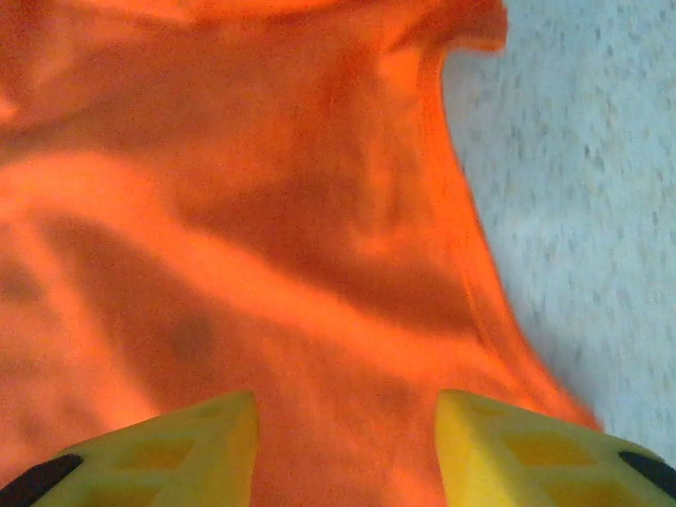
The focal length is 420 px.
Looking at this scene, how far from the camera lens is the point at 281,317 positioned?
17.9 cm

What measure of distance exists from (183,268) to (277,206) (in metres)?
0.05

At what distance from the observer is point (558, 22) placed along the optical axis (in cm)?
16.9

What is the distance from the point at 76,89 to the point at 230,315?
120mm

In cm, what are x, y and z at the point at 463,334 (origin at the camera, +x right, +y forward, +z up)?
(5.3, 17.6, -3.3)

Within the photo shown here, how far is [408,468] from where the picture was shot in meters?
0.18

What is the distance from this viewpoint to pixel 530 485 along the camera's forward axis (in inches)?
2.20

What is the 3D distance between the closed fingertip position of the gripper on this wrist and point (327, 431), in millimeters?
97

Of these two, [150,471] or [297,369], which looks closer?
[150,471]

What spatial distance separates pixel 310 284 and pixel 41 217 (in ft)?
0.42

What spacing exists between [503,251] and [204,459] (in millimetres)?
147

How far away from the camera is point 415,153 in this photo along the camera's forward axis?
0.17 meters

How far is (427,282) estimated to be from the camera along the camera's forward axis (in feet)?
0.58

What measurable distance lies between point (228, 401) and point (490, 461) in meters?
0.05

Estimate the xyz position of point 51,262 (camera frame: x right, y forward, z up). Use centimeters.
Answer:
(-13.2, 18.8, -0.2)

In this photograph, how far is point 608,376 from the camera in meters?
0.17

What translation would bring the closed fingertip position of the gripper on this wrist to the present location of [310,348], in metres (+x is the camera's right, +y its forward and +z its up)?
(-0.014, 0.086, -0.004)

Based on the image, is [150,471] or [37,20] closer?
[150,471]

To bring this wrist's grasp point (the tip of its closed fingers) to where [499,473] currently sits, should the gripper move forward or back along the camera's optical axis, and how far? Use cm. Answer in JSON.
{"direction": "back", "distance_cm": 3.4}

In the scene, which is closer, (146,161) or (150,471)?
(150,471)

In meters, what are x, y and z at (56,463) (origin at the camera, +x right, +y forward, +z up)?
(-0.043, 0.063, -0.031)

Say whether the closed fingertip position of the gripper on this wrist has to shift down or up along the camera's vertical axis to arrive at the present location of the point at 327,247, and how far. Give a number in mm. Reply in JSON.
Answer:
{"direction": "up", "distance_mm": 39}

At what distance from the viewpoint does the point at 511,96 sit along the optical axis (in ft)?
0.56

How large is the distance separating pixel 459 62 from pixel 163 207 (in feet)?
0.47

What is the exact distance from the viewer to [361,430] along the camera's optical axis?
0.18 metres
